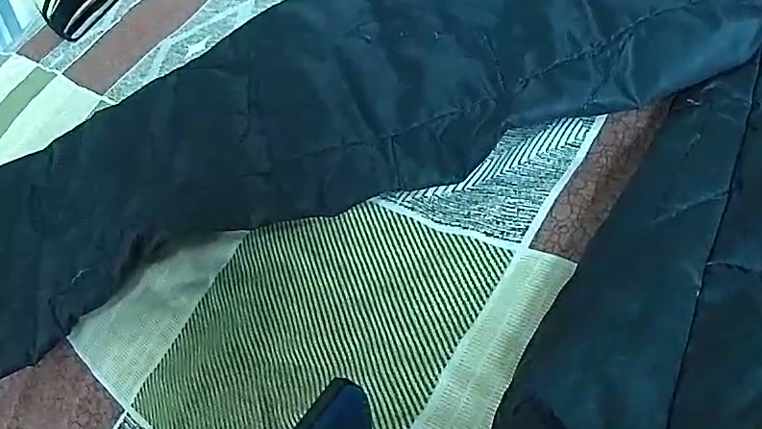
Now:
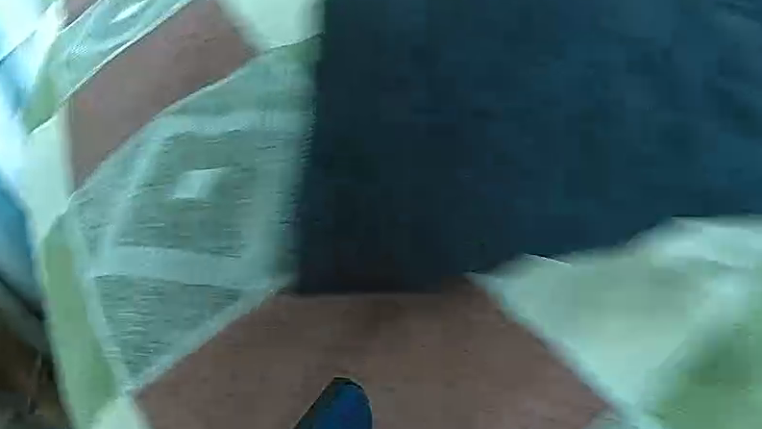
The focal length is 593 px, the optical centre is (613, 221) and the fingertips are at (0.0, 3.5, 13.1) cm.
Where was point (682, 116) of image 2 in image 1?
[162, 180]
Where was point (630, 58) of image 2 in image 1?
[147, 146]
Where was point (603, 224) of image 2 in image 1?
[115, 275]
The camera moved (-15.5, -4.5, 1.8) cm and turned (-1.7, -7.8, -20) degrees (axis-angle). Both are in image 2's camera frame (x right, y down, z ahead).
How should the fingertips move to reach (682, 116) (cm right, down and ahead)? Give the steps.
Same point in image 1: (162, 180)
Lens distortion: too large to triangulate
Depth by eye ≈ 17.6 cm
Right of the camera = (x - centre x) × depth / focal length = (682 - 613) × 17.6 / 593 = 2.0 cm
Down from the camera = (y - centre y) × depth / focal length = (116 - 221) × 17.6 / 593 = -3.1 cm
From the fingertips = (right, down, depth) - fingertips = (2.0, -3.1, 17.6) - (0.0, 3.5, 13.1) = (2.0, -6.6, 4.5) cm
Is that point where the fingertips would close? no
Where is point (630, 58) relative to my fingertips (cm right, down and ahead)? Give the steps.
Same point in image 1: (147, 146)
Lens distortion: too large to triangulate
Depth by eye ≈ 18.6 cm
Right of the camera ≈ 0.5 cm
Down from the camera ≈ -5.3 cm
From the fingertips = (right, down, depth) - fingertips = (0.5, -5.3, 18.6) - (0.0, 3.5, 13.1) = (0.5, -8.8, 5.5) cm
Is that point where the fingertips would close? no
